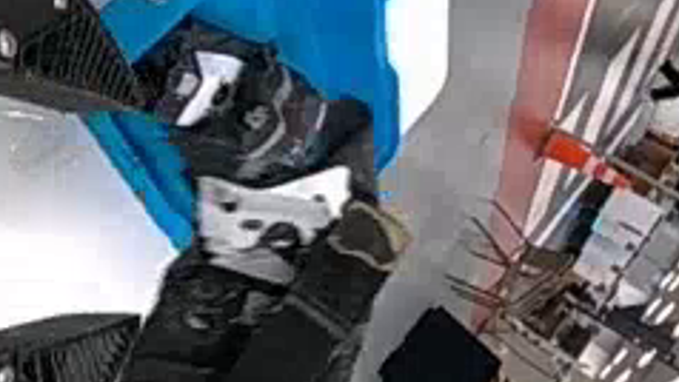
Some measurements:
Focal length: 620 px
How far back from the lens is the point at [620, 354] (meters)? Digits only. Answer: 7.945
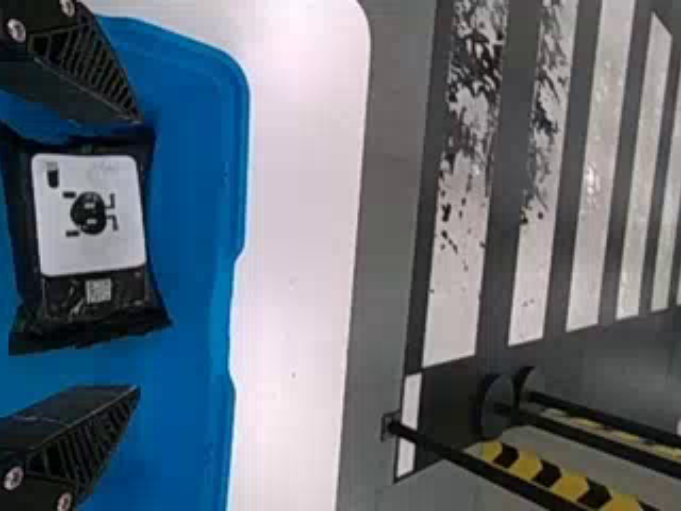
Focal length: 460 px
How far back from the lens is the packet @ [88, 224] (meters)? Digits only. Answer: 0.245
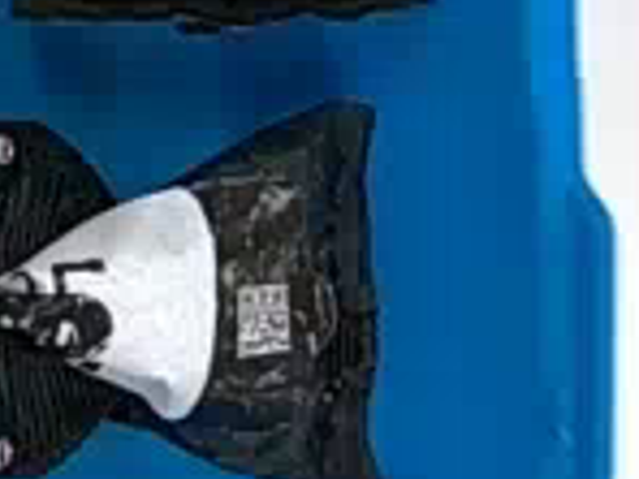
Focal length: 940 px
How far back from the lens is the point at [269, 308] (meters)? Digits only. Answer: 0.208
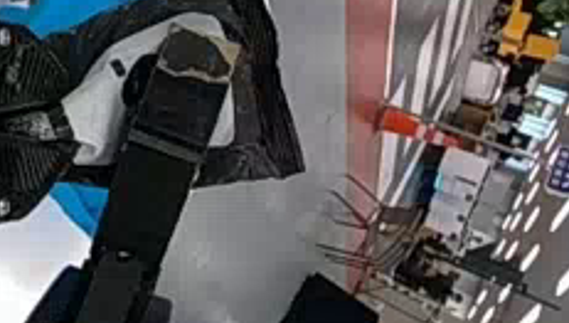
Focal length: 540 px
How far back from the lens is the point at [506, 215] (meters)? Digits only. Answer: 8.930
